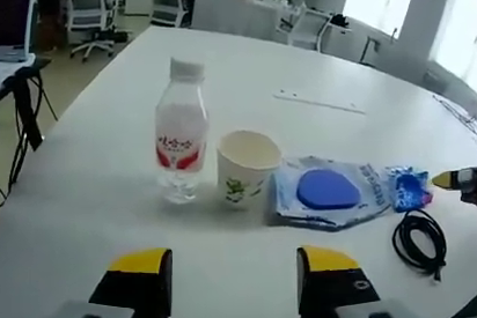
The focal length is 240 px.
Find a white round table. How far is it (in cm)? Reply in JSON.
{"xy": [89, 215], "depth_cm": 24.6}
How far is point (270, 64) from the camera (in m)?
0.792
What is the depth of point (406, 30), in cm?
241.2
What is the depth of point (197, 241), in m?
0.256
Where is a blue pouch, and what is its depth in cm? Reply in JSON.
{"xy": [409, 186], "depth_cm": 36.8}
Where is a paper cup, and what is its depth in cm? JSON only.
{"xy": [246, 170], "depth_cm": 25.5}
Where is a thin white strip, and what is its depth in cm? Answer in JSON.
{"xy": [317, 104], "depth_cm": 60.4}
